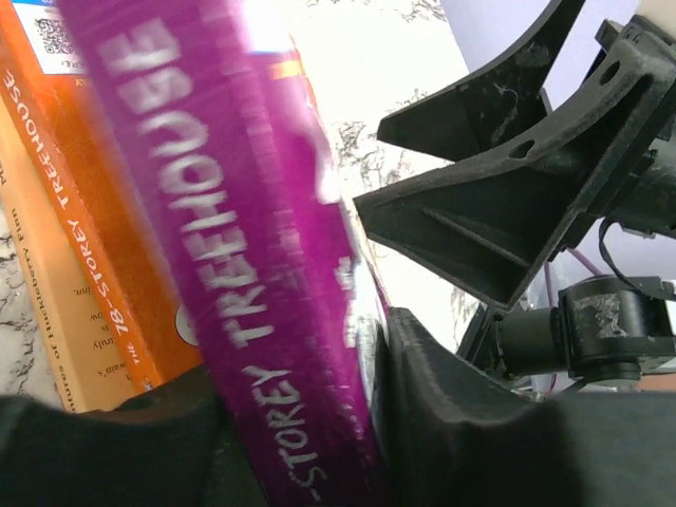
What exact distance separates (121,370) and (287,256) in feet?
0.449

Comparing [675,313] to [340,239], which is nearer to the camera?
[340,239]

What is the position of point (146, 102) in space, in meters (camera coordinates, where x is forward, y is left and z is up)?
(0.053, 0.022, 0.017)

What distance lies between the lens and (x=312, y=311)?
0.063 metres

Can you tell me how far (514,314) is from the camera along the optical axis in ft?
1.425

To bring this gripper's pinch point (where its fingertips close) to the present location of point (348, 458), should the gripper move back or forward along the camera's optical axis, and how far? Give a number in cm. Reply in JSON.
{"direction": "back", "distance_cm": 7.6}

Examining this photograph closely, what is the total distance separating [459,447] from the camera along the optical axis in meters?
0.050

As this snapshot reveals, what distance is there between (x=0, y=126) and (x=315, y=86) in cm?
21.3

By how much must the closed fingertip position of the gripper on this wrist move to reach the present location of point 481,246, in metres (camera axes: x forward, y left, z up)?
(0.034, -0.058, 0.023)

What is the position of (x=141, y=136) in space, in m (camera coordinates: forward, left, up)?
(0.054, 0.023, 0.014)

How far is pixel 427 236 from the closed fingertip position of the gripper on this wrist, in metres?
0.060

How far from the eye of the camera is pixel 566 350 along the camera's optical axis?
0.384 meters

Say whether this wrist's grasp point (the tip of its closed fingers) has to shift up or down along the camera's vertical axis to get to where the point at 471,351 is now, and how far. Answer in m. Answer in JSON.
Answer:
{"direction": "down", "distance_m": 0.069}

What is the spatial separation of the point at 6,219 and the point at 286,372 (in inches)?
6.21

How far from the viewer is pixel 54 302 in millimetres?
159

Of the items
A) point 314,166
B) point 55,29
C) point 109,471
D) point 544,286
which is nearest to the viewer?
point 109,471

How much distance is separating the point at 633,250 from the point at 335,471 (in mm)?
683

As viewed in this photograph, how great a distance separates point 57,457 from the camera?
0.039 metres

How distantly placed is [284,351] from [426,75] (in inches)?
18.77

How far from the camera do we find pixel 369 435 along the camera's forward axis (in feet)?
0.240

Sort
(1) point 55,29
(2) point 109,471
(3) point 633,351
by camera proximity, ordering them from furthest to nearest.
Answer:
(3) point 633,351 → (1) point 55,29 → (2) point 109,471

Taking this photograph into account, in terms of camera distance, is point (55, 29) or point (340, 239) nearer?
point (340, 239)

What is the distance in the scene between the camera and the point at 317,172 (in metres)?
0.068

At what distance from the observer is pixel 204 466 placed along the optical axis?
0.208ft

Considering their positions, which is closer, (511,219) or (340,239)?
(340,239)

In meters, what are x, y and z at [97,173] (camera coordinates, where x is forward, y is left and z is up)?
(0.157, 0.080, 0.027)
